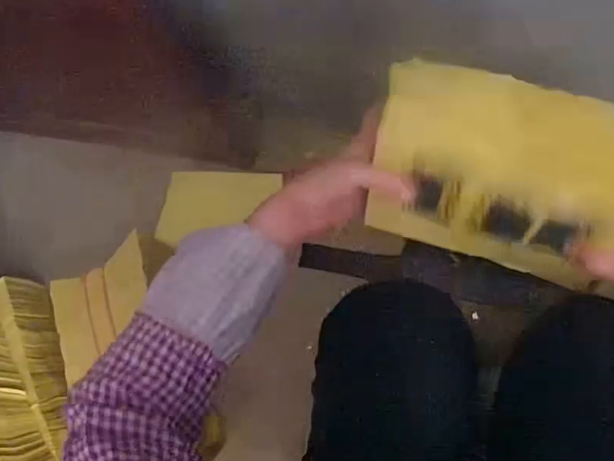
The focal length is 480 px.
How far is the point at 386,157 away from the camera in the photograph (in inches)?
13.86

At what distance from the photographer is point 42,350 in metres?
0.836

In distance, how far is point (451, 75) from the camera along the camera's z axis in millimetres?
330

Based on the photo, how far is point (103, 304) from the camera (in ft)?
2.477

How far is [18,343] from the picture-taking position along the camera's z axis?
2.567 feet

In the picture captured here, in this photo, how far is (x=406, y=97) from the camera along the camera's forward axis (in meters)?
0.332

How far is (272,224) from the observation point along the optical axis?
14.91 inches

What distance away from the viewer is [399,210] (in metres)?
0.398

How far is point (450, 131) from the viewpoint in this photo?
0.326m
